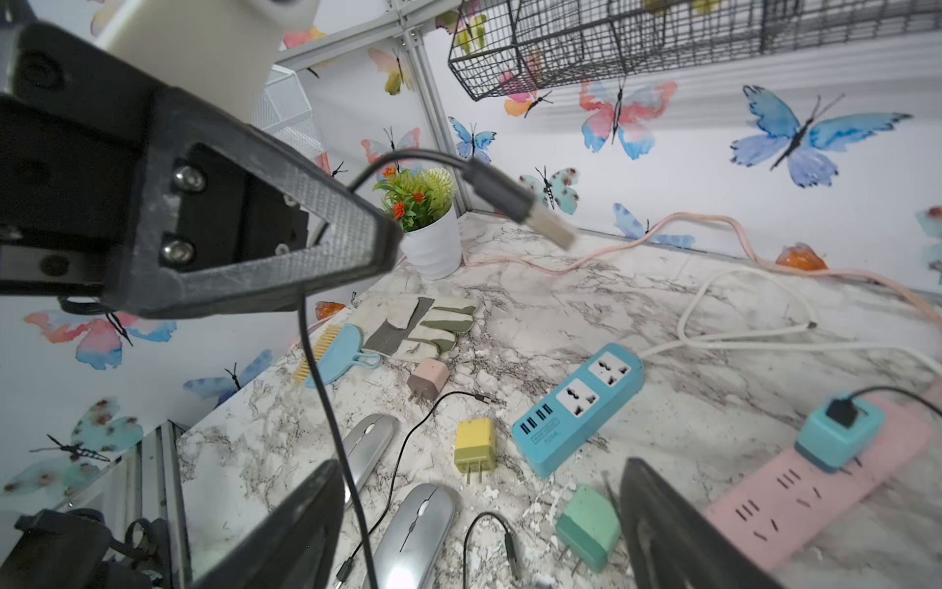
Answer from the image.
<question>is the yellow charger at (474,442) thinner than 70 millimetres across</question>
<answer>yep</answer>
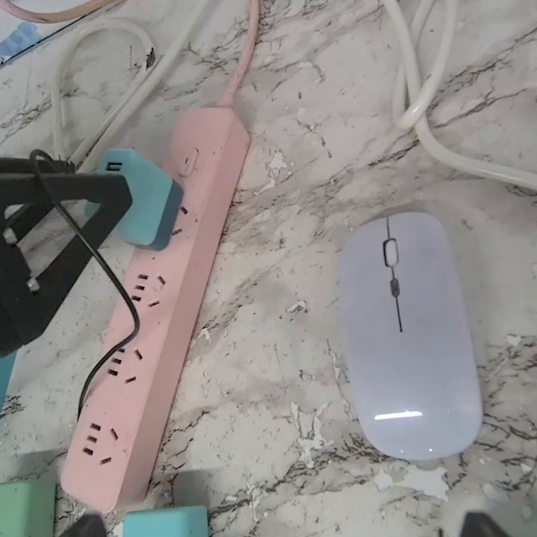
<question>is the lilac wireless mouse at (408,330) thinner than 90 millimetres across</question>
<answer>yep</answer>
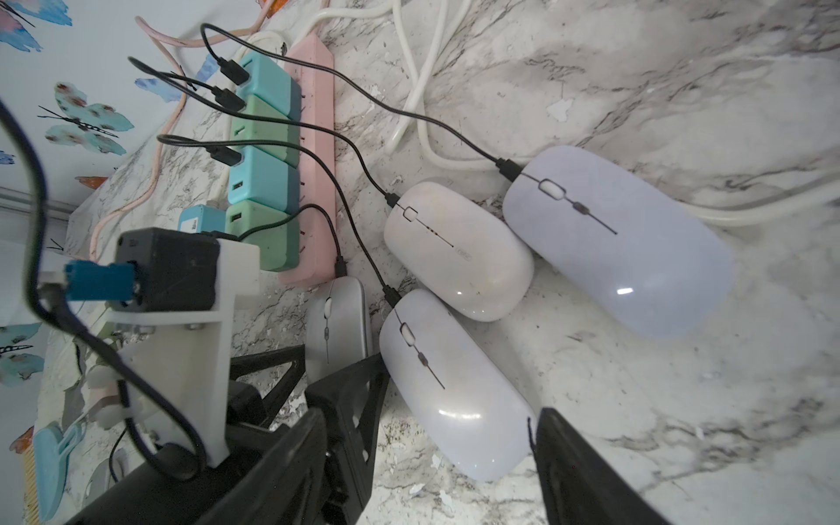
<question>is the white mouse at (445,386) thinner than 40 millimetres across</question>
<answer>nope</answer>
